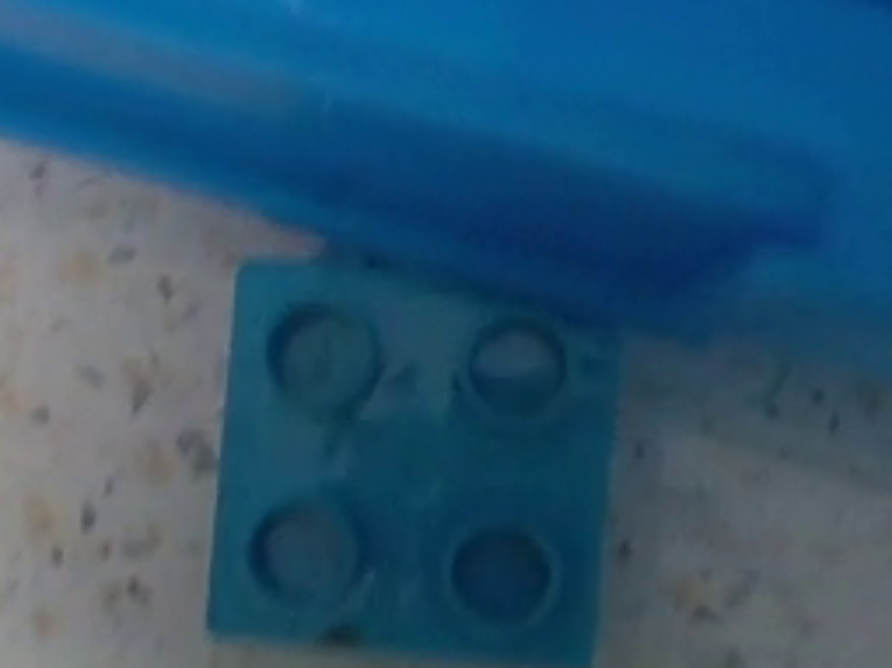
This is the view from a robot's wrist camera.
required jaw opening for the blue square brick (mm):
31
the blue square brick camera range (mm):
111
